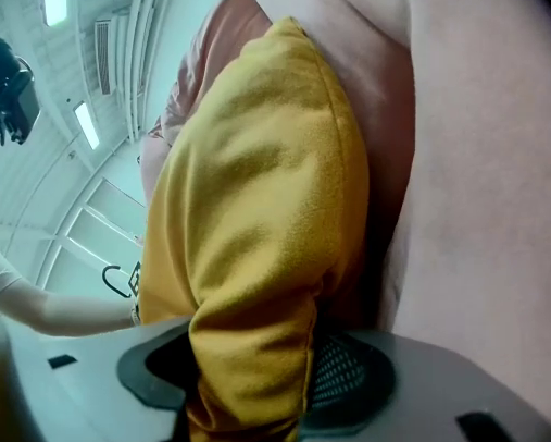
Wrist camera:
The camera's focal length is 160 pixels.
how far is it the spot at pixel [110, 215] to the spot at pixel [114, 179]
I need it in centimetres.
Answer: 85.5 centimetres
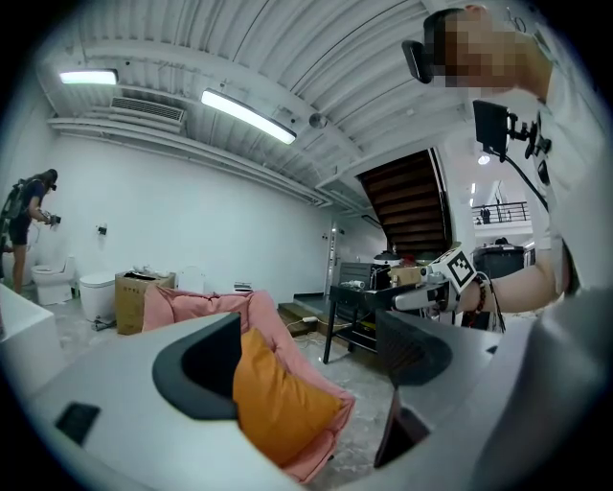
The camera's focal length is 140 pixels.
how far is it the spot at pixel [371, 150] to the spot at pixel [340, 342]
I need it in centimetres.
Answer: 280.1 centimetres
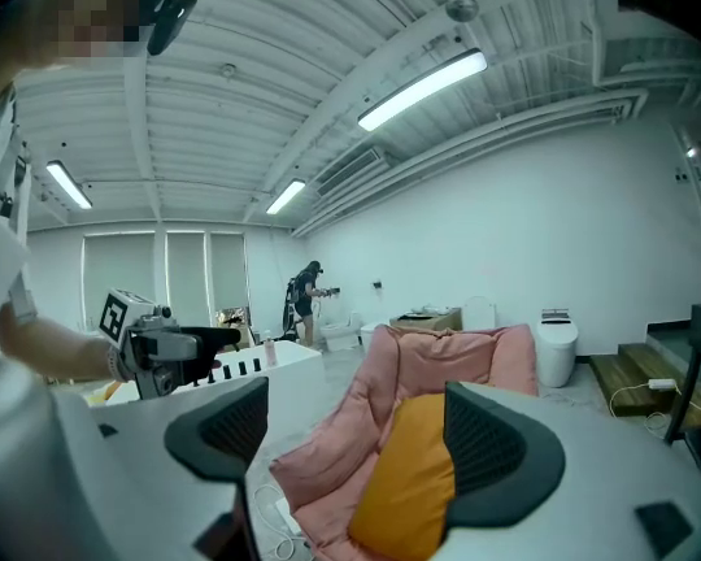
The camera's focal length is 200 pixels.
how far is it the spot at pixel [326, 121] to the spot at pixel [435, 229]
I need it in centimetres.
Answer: 185.5 centimetres
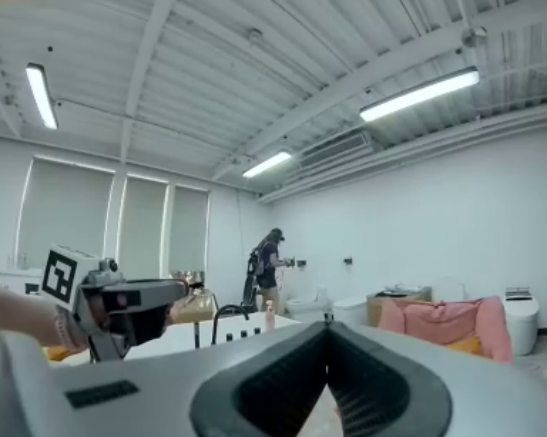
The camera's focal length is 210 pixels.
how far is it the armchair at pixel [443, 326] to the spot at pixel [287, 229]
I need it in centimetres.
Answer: 410.4 centimetres
